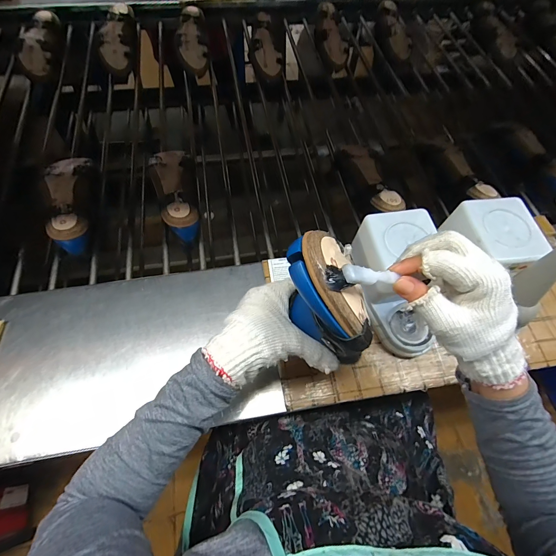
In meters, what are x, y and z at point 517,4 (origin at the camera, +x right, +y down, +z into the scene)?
(0.888, -1.017, 1.165)

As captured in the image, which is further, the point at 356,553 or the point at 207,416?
the point at 207,416

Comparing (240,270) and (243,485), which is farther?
(240,270)

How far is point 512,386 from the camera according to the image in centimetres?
26.8

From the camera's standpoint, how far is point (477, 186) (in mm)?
614

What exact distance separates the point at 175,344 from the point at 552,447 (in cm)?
43.7

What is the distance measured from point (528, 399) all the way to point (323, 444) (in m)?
0.234

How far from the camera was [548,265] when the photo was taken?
14.81 inches

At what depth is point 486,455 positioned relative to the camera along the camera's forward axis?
31.8 centimetres

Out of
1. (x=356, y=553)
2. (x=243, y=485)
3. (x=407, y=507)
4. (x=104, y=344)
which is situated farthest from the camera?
(x=104, y=344)

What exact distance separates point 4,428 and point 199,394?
0.312 metres

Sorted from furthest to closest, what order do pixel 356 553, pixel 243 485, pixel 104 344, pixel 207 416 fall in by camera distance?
pixel 104 344, pixel 243 485, pixel 207 416, pixel 356 553

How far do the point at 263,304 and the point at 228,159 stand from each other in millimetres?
939

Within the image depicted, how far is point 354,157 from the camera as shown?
0.622 m

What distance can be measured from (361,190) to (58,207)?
55.8 cm

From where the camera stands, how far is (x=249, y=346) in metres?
0.274

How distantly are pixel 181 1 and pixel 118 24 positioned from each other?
0.816 ft

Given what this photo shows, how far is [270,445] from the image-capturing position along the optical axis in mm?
399

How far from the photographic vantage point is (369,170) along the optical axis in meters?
0.612

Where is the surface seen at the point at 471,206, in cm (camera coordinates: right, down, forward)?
(28.2, -10.5, 45.4)

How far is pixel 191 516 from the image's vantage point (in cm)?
38.3

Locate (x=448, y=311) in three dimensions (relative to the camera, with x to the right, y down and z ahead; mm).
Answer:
(139, 27, 254)

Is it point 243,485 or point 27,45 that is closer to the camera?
point 243,485
